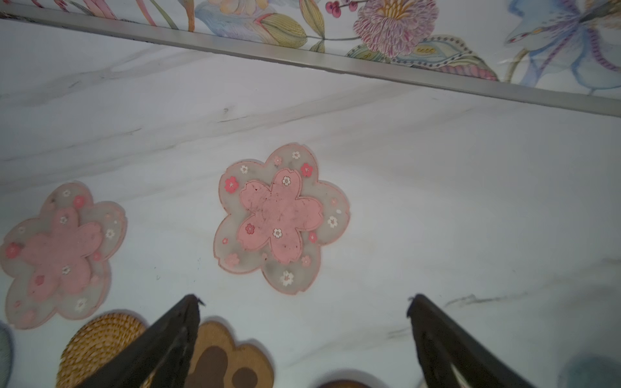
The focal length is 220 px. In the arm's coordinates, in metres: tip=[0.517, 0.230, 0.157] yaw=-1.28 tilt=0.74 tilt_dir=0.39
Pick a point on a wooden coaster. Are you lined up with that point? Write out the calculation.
Wooden coaster: pixel (240, 367)
Going straight down, the gripper lands at: (311, 272)
Gap right in the image: about -0.069 m
Gap up in the image: about -0.082 m
Image right, in the arm's axes = (cos(yaw), sin(yaw)) = (cos(-1.28), sin(-1.28)) = (0.287, -0.958)
Image up, in the arm's axes = (-sin(yaw), cos(yaw)) = (0.958, 0.287)
Move = gap right * image right + gap up * image up = -0.069 * (0.287, -0.958) + (-0.082) * (0.958, 0.287) = (-0.098, 0.043) m
Goal = tip + move = (0.517, 0.230) + (-0.098, 0.043) = (0.419, 0.273) m
Distance to move = sqrt((-0.098)^2 + 0.043^2) = 0.107 m
Lined up (within 0.02 m)? 0.107 >= 0.02, so no
